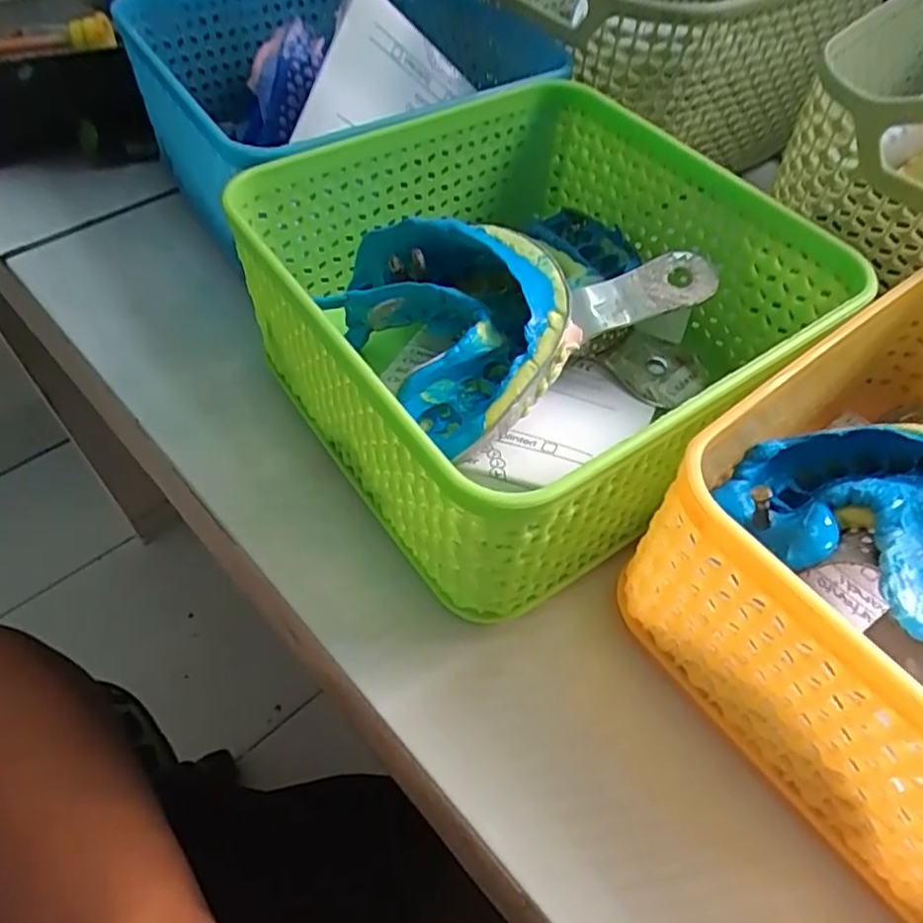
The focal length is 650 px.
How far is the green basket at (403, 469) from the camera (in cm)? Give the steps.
Edge pixels: (425, 584), (861, 254)
Actual span: about 16.3 cm
Apparent span = sqrt((861 - 425)^2 + (584 - 254)^2) = 547 px
Distance = focal length * actual span / apparent span = 650 * 16.3 / 547 = 19.4 cm
